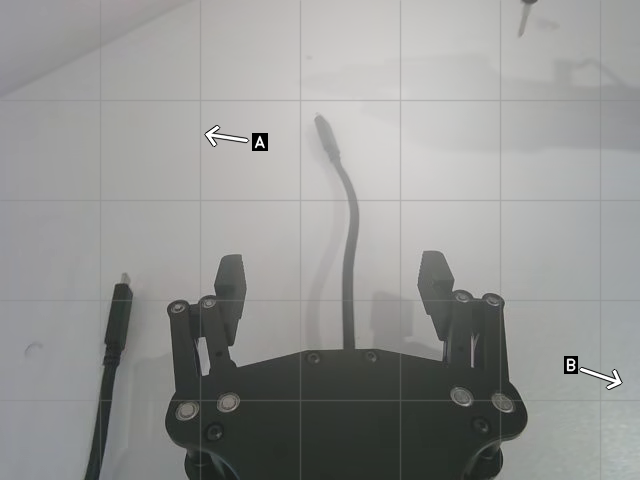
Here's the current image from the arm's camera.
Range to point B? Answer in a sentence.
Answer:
The picture puts point B at a depth of 152 mm.
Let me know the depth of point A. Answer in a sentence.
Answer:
From the look of it, point A is 273 mm from the camera.
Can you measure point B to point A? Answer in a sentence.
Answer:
The Euclidean distance from point B to point A measures 263 mm.
